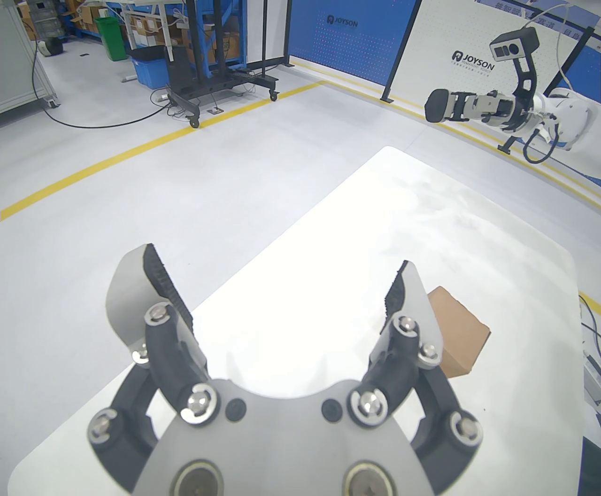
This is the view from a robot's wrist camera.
The table at pixel (423, 225) appears at a camera distance of 0.50 meters.
The spot at (288, 86) appears at a camera distance of 2.61 meters.
The carton at pixel (458, 331) appears at a camera distance of 0.27 meters.
The spot at (227, 104) appears at a camera distance of 2.14 meters.
The spot at (244, 78) appears at a camera distance of 2.11 meters.
The spot at (476, 81) appears at a camera distance of 2.05 meters.
Out of the spot at (213, 407) and the spot at (363, 84), closest to the camera is the spot at (213, 407).
From the lens, the spot at (201, 175) is about 1.46 meters away.
